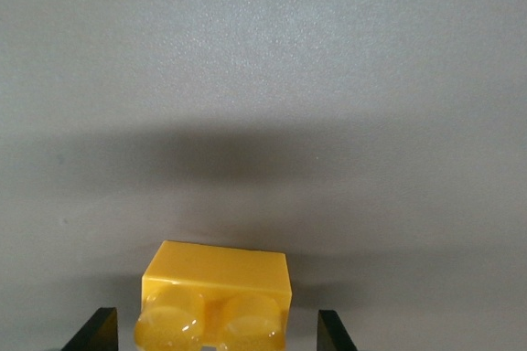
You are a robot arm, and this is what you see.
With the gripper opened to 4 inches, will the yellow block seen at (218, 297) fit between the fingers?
Yes.

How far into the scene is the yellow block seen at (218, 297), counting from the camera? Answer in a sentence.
From the viewpoint of this photo, the yellow block seen at (218, 297) is 146 millimeters away.

